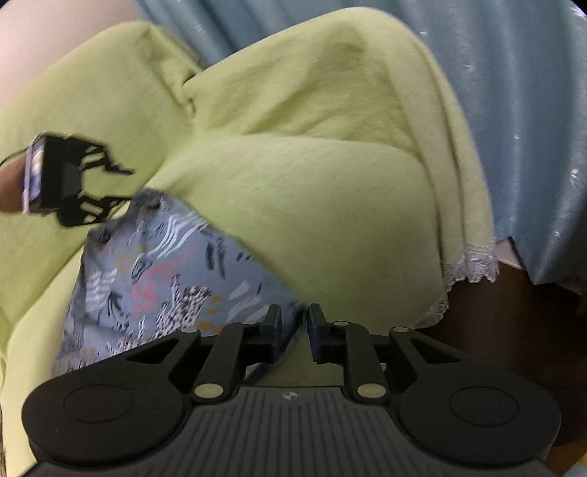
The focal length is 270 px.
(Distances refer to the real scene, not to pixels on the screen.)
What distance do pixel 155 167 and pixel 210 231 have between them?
42.4 cm

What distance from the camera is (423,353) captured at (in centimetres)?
7.6

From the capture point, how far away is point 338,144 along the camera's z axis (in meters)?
0.317

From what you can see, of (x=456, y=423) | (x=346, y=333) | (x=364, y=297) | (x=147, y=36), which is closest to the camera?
(x=456, y=423)

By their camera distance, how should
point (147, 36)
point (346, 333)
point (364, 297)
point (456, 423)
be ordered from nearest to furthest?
point (456, 423) → point (346, 333) → point (364, 297) → point (147, 36)

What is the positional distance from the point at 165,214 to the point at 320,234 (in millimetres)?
202

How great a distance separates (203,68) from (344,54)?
41.5cm

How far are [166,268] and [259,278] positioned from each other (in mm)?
101

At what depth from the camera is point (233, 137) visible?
486mm

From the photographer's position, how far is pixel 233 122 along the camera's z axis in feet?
1.642

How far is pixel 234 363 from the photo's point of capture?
6.9cm

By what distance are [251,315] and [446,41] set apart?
0.502 meters

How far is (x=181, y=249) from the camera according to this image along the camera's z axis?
24.6 centimetres

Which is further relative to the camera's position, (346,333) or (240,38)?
(240,38)

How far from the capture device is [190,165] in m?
0.463

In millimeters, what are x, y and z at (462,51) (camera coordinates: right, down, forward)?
(293, -336, 304)

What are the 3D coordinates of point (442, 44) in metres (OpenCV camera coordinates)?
(0.254, -0.341, 0.308)

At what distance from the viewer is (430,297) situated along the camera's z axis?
0.953 ft

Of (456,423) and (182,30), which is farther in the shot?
(182,30)

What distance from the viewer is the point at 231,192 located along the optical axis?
320 millimetres

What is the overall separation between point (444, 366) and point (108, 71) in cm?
71.8

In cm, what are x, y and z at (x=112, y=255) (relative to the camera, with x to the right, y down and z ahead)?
(-24.0, 1.0, 31.1)

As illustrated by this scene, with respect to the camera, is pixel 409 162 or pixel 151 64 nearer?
pixel 409 162
